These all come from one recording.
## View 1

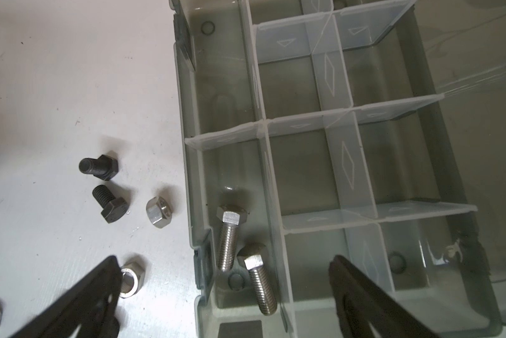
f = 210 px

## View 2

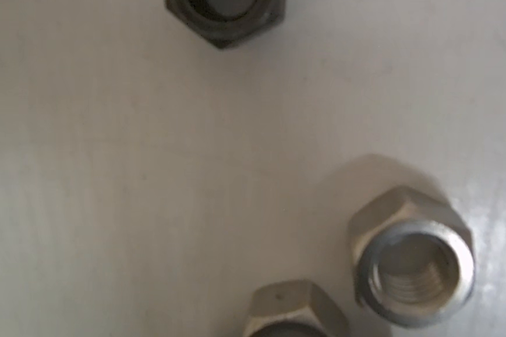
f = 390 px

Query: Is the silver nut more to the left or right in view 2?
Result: right
